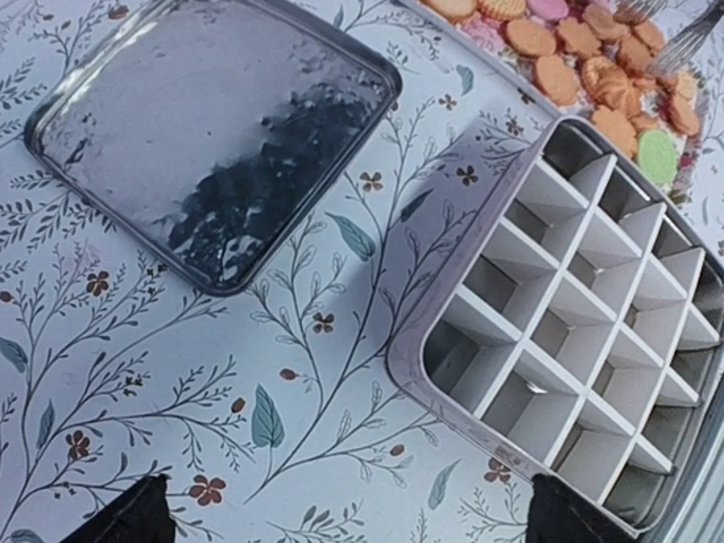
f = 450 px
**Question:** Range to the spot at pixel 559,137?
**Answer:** 25 cm

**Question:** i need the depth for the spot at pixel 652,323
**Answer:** 25 cm

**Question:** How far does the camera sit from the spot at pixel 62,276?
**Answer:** 21 cm

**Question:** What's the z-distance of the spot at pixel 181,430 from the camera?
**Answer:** 21 cm

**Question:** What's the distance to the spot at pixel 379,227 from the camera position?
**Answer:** 25 cm

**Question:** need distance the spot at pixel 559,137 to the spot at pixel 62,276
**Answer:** 31 cm

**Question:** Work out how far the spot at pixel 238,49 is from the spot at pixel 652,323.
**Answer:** 32 cm

